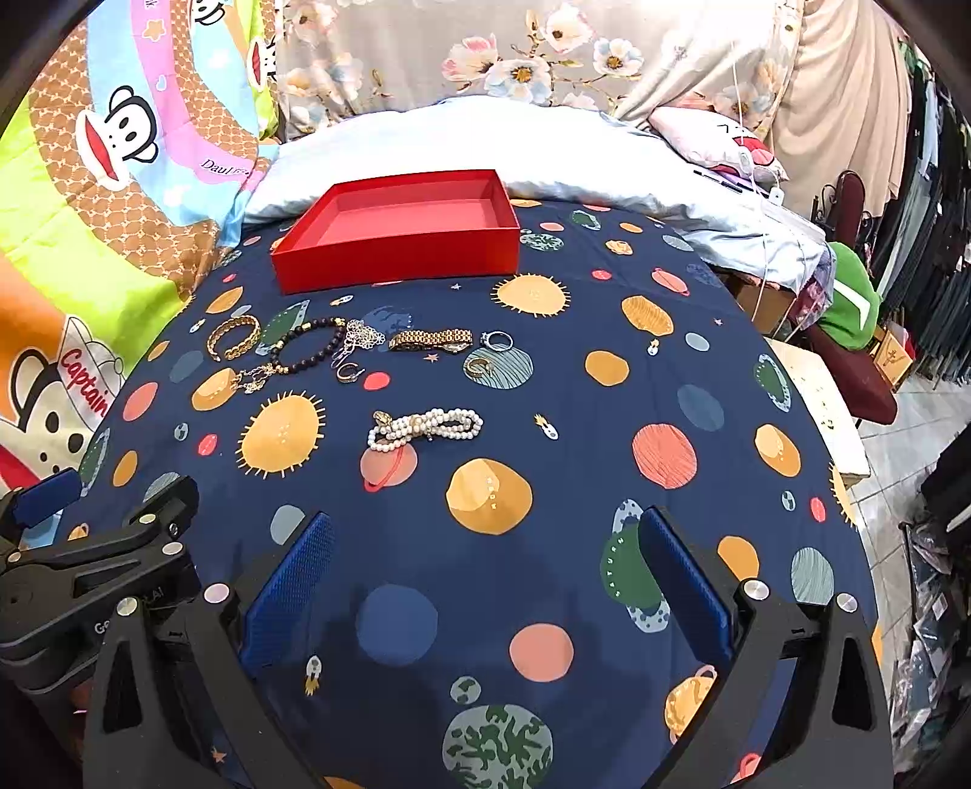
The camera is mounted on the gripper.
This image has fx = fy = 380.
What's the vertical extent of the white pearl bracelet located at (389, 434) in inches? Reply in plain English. As it sits, the white pearl bracelet located at (389, 434) is 0.6 in tall.
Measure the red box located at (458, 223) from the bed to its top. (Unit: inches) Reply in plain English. The red box located at (458, 223) rises 2.0 in from the bed.
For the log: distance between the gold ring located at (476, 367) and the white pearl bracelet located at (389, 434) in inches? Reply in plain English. The direct distance between the gold ring located at (476, 367) and the white pearl bracelet located at (389, 434) works out to 3.3 in.
